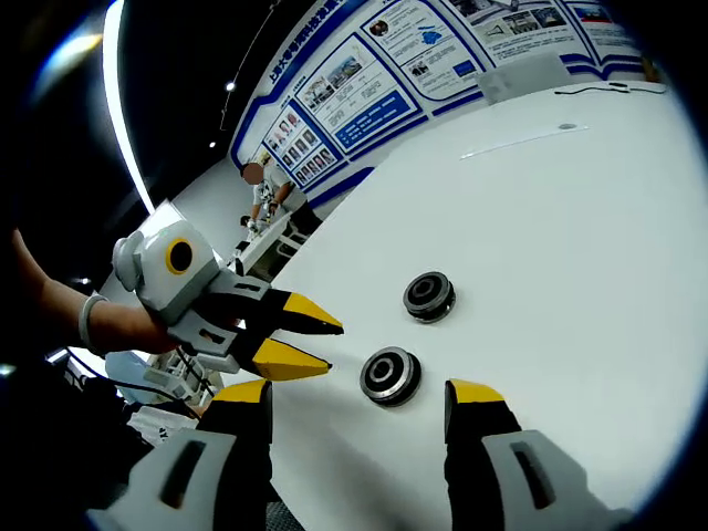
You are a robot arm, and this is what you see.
Query: does the point at (534, 190) exceed 0.35 feet in distance from the camera
Result: yes
Query: Which one is farther, camera-wise: the point at (281, 105) or the point at (278, 133)?
Result: The point at (278, 133) lies farther out.
Query: Pick the farther one: the point at (231, 247) or the point at (506, 158).
Result: The point at (231, 247).
Query: Camera-to-point at (392, 437) range?
Result: Estimated at 0.4 feet.
Query: The point at (314, 196) is how far from the camera?
Result: Estimated at 11.1 feet.
